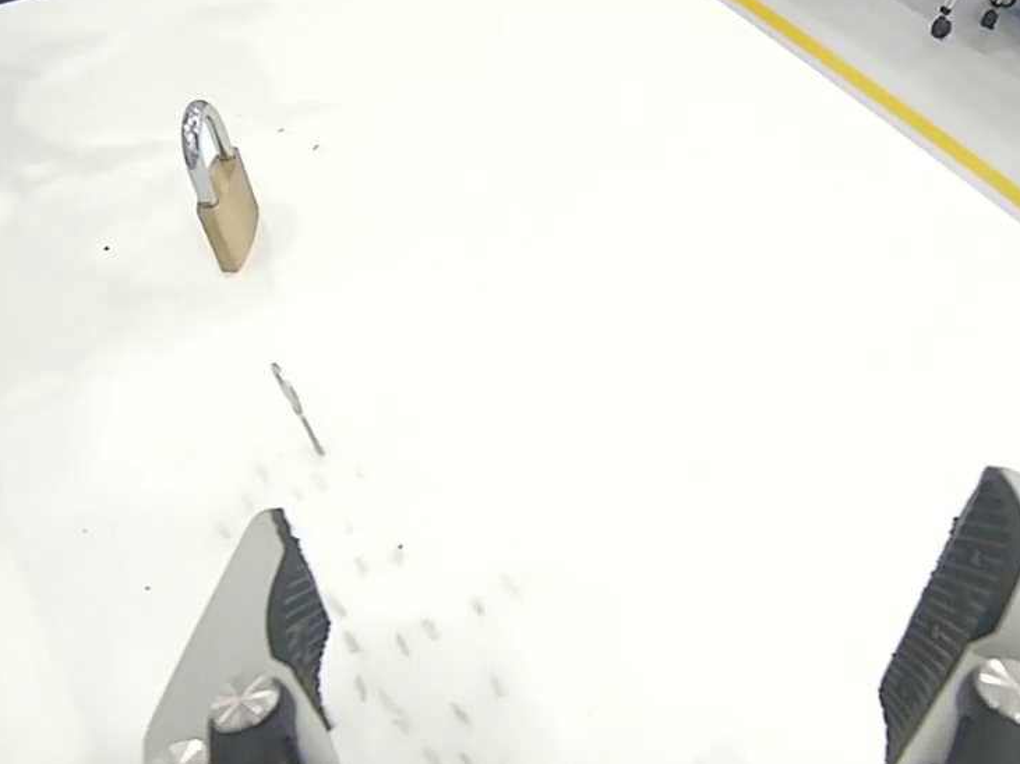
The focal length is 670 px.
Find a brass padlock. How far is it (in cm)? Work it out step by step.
Pixel: (225, 195)
Endpoints: (192, 102), (245, 261)
Apparent size = √((245 − 192)² + (261 − 102)²) = 168 px
True size ≈ 6.5 cm
Distance = focal length × true size ÷ apparent size = 670 × 6.5 ÷ 168 = 25.9 cm
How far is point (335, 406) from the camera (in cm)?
25.9
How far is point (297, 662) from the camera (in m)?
0.099
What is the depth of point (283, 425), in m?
0.251
